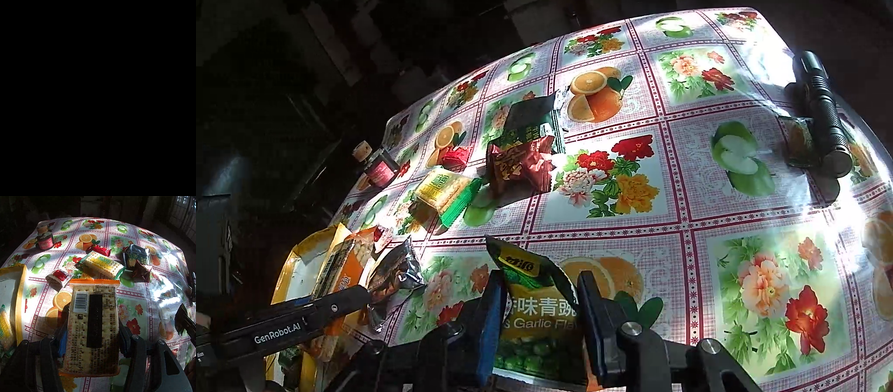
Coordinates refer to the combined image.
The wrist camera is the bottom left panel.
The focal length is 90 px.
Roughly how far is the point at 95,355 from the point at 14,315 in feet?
0.530

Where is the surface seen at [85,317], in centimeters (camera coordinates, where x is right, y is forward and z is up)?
(-1.3, 9.4, -2.4)

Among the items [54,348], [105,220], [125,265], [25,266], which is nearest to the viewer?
[54,348]

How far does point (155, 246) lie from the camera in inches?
11.76

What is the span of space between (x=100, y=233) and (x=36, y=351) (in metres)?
0.371

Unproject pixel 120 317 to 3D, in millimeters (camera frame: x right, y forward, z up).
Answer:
(45, 178, -46)

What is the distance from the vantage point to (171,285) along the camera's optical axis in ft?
0.822

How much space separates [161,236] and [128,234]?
1.614 meters

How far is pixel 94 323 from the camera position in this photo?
9.1 cm

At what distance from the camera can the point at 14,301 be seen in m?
0.156

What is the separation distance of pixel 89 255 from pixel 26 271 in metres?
0.168

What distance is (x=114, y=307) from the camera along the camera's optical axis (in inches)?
3.97

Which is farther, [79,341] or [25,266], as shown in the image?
[25,266]

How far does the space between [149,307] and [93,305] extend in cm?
16.1

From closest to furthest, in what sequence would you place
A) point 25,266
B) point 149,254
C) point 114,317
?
point 114,317, point 25,266, point 149,254

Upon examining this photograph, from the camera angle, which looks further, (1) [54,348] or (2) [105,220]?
(2) [105,220]

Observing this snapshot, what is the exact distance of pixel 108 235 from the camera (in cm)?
29.4

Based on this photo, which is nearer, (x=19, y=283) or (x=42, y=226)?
(x=19, y=283)

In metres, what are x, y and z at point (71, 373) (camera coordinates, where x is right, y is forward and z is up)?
(-0.023, 0.062, -0.075)

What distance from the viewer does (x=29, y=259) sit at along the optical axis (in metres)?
0.231

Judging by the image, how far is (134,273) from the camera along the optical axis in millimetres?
227

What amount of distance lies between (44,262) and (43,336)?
7.84 inches

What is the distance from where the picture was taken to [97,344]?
8.0cm
